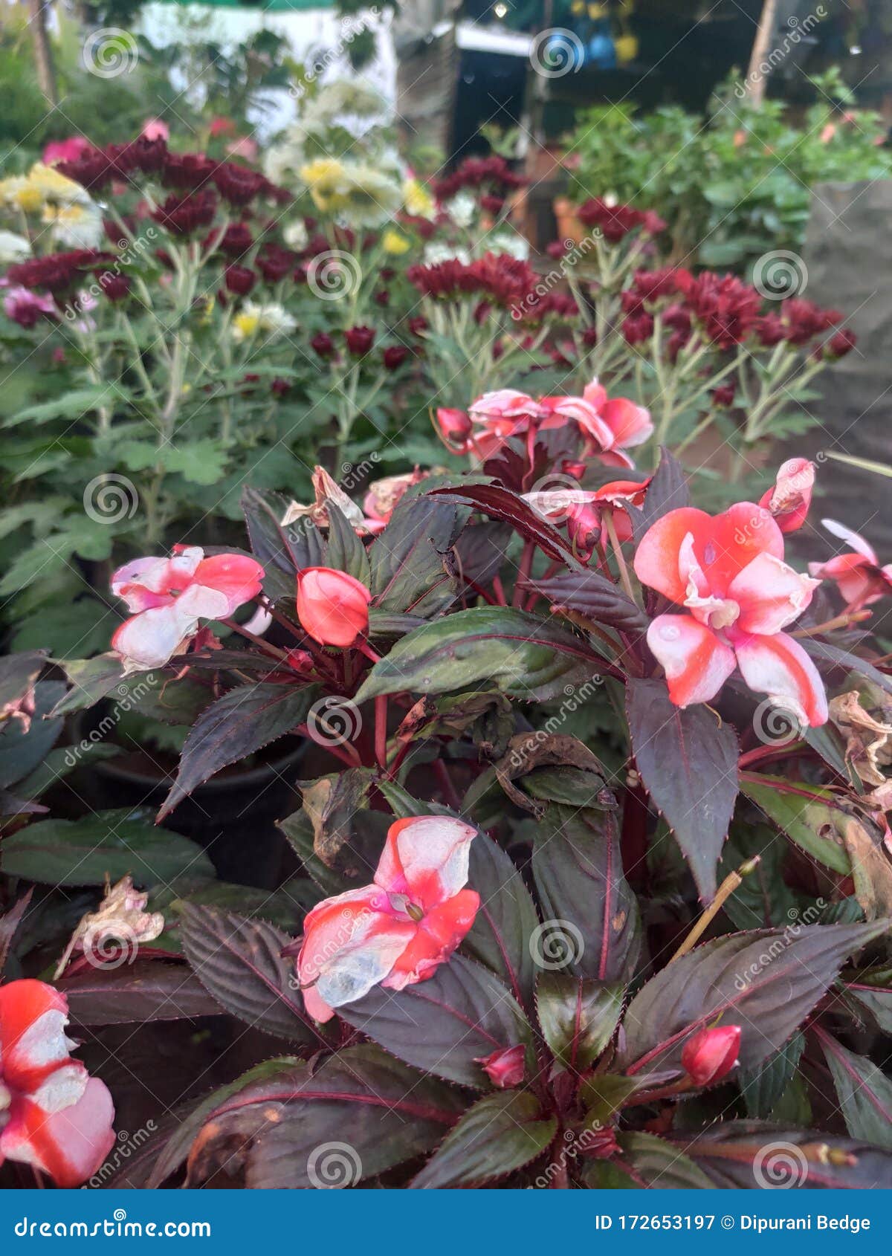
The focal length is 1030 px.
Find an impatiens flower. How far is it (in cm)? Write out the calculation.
Pixel: (730, 608)
Edges: (675, 510), (813, 726)
Apparent size = sqrt((813 - 675)^2 + (726 - 510)^2) = 256 px
True size ≈ 6.6 cm
Distance from the camera = focal length * true size / apparent size = 1030 * 6.6 / 256 = 26.6 cm
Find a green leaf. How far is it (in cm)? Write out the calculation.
Pixel: (327, 1123)
Edges: (163, 1166), (462, 1098)
Apparent size = sqrt((462 - 163)^2 + (1166 - 1098)^2) = 307 px
True size ≈ 7.7 cm
Distance from the camera = focal length * true size / apparent size = 1030 * 7.7 / 307 = 25.8 cm
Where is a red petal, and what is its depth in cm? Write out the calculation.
Pixel: (435, 939)
Edges: (392, 988), (475, 891)
Apparent size = sqrt((475 - 392)^2 + (988 - 891)^2) = 128 px
True size ≈ 3.4 cm
Distance from the camera = focal length * true size / apparent size = 1030 * 3.4 / 128 = 27.4 cm
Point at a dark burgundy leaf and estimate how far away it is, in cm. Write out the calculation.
Pixel: (686, 773)
Edges: (656, 682), (713, 893)
Apparent size = sqrt((713 - 656)^2 + (893 - 682)^2) = 219 px
True size ≈ 5.6 cm
Distance from the camera = focal length * true size / apparent size = 1030 * 5.6 / 219 = 26.3 cm
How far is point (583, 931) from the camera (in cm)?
29.9
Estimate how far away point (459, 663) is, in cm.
27.2
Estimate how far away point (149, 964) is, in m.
0.317
